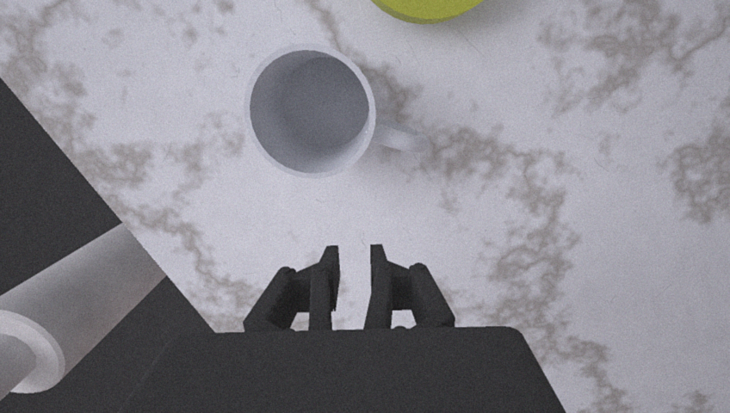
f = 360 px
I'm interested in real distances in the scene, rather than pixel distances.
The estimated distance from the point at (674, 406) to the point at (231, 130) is 47.3 cm.
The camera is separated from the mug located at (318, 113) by 25.0 cm.
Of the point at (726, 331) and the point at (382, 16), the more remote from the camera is the point at (726, 331).
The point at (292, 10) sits 23.2 cm from the camera.
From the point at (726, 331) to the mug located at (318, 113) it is 39.7 cm.
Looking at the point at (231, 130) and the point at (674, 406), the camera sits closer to the point at (231, 130).
